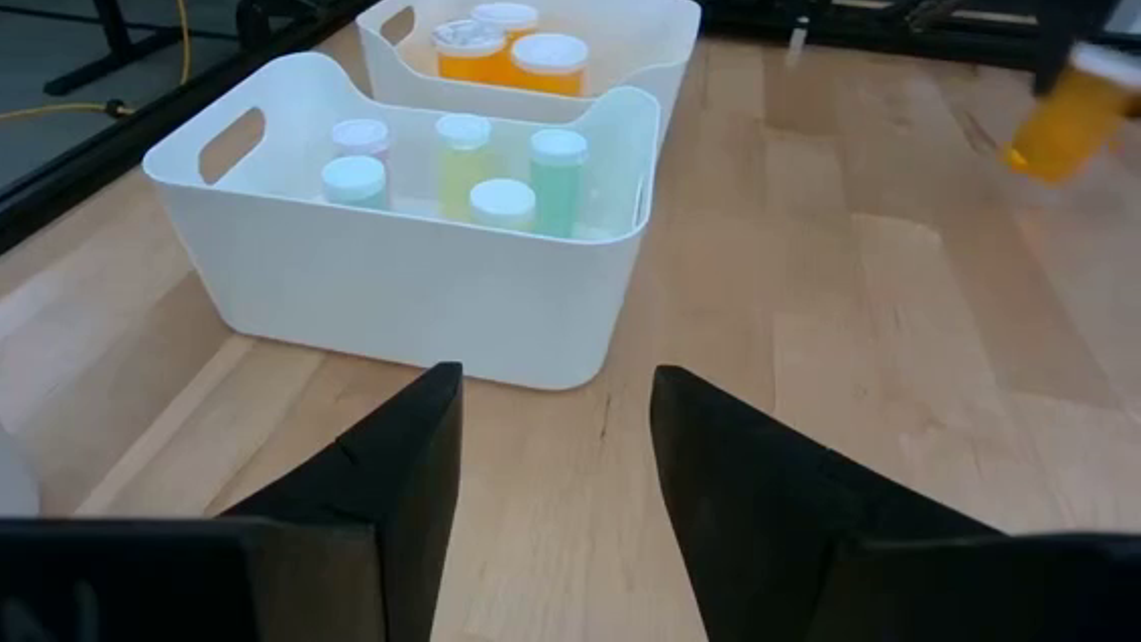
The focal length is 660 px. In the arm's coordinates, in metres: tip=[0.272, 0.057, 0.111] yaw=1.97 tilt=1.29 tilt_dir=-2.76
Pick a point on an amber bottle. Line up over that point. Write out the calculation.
Amber bottle: pixel (1067, 118)
Spot straight below the gripper: below the picture
Offset right in the picture ≈ 0.304 m
Offset up in the picture ≈ 0.265 m
Picture right, in the arm's axes = (cos(yaw), sin(yaw)) = (cos(1.97), sin(1.97)) = (-0.389, 0.921)
Picture up, in the arm's axes = (-sin(yaw), cos(yaw)) = (-0.921, -0.389)
Move = offset right · picture right + offset up · picture up = 0.304 · (-0.389, 0.921) + 0.265 · (-0.921, -0.389) = (-0.362, 0.177) m
New position = tip + move = (0.272, 0.057) + (-0.362, 0.177) = (-0.090, 0.234) m
Distance to move = √((-0.362)² + 0.177²) = 0.403 m
Lined up before the move (within 0.02 m)? 0.403 ≥ 0.02, so no
